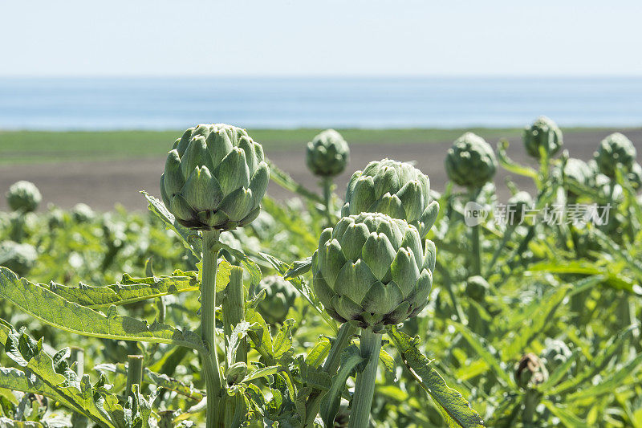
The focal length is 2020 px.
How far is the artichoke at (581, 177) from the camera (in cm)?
462.5
